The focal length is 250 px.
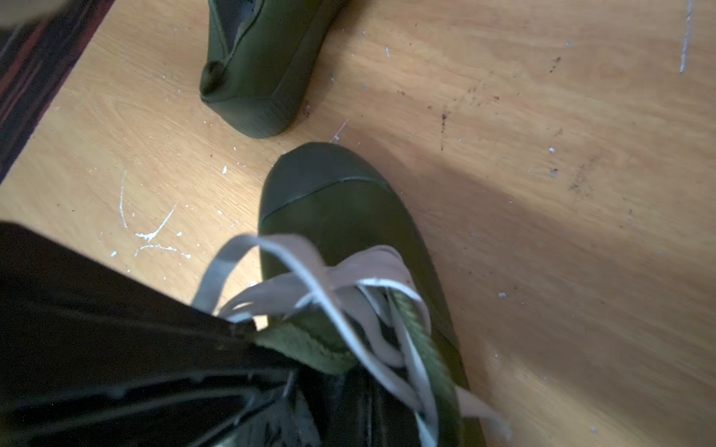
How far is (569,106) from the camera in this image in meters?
0.16

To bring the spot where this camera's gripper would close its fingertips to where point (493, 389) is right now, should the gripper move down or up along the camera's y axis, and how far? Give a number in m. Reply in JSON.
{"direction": "down", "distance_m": 0.036}

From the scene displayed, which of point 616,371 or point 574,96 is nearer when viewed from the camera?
point 616,371

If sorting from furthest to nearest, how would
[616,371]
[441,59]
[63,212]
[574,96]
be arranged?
[63,212], [441,59], [574,96], [616,371]

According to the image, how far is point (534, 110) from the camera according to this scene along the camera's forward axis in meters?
0.16

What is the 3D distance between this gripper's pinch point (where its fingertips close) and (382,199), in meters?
0.09

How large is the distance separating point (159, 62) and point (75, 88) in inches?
6.73

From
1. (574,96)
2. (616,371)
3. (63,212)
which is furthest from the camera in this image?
(63,212)

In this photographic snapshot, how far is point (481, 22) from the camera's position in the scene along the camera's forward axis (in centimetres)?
18.7

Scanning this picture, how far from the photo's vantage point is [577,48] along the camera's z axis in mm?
162

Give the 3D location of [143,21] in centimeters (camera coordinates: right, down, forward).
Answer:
(-29.3, -25.2, 33.7)

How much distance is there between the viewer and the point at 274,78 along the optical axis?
185 millimetres

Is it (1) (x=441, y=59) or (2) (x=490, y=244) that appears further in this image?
(1) (x=441, y=59)

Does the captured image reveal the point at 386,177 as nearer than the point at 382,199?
No

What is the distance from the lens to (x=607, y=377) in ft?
0.41

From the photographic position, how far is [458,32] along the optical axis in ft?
0.62

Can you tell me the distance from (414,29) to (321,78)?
0.08m

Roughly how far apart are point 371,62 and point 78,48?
52.2 centimetres

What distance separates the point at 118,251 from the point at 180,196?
0.297 ft

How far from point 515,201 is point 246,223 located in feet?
0.66

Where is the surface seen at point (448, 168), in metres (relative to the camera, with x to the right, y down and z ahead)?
(0.060, -0.034, 0.171)

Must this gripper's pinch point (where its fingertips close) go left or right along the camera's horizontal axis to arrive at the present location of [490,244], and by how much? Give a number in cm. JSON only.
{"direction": "right", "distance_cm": 7.9}

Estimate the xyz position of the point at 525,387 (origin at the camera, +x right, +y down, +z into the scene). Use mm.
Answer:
(88, 83, 134)

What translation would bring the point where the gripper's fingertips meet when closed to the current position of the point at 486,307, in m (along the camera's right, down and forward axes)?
(0.074, -0.003, 0.052)

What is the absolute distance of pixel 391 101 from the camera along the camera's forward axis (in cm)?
19.5

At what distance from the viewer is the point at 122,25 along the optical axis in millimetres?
354

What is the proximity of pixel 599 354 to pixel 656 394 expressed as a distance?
0.03 meters
